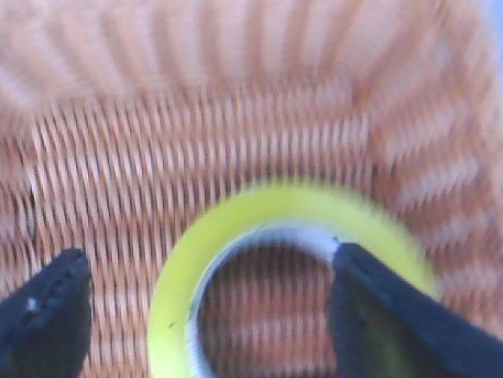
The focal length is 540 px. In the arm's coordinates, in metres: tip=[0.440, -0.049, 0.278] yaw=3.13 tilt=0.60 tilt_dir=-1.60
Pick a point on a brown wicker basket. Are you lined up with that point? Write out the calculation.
Brown wicker basket: pixel (81, 115)
Where the gripper would land if lowered straight down: (195, 302)
Error right in the picture ≈ -0.060 m
Error up in the picture ≈ 0.088 m
Picture right, in the arm's axes = (cos(yaw), sin(yaw)) = (cos(3.13), sin(3.13)) = (-1.000, 0.012)
Picture up, in the arm's axes = (-sin(yaw), cos(yaw)) = (-0.012, -1.000)
Move = error right · picture right + error up · picture up = -0.060 · (-1.000, 0.012) + 0.088 · (-0.012, -1.000) = (0.059, -0.089) m
New position = tip + move = (0.440, -0.049) + (0.059, -0.089) = (0.499, -0.138) m
Length of the move = √(0.059² + (-0.089)²) = 0.107 m
Lined up (within 0.02 m)? 0.107 ≥ 0.02, so no
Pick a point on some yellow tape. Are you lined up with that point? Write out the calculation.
Yellow tape: pixel (334, 208)
Where the gripper would land if lowered straight down: (195, 302)
Error right in the picture ≈ 0.055 m
Error up in the picture ≈ 0.039 m
Picture right, in the arm's axes = (cos(yaw), sin(yaw)) = (cos(3.13), sin(3.13)) = (-1.000, 0.012)
Picture up, in the arm's axes = (-sin(yaw), cos(yaw)) = (-0.012, -1.000)
Move = error right · picture right + error up · picture up = 0.055 · (-1.000, 0.012) + 0.039 · (-0.012, -1.000) = (-0.055, -0.038) m
New position = tip + move = (0.440, -0.049) + (-0.055, -0.038) = (0.385, -0.087) m
Length of the move = √((-0.055)² + (-0.038)²) = 0.067 m
Lined up (within 0.02 m)? 0.067 ≥ 0.02, so no
